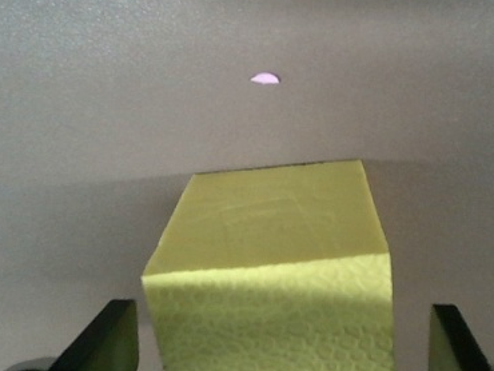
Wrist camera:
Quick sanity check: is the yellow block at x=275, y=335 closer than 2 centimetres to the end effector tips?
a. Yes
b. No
b

